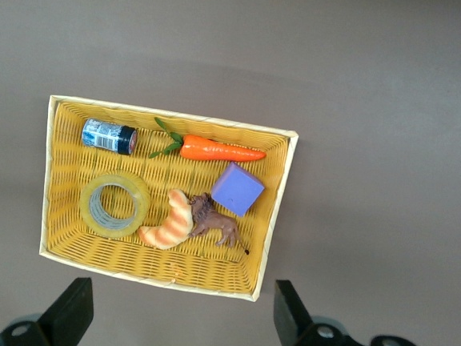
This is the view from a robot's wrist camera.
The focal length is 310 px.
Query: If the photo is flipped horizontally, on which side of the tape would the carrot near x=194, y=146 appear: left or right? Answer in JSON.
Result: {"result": "left"}
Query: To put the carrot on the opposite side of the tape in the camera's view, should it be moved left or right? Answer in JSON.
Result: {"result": "left"}
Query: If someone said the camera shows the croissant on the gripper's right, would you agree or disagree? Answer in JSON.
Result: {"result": "disagree"}
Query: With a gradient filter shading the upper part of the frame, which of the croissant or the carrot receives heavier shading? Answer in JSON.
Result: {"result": "the carrot"}
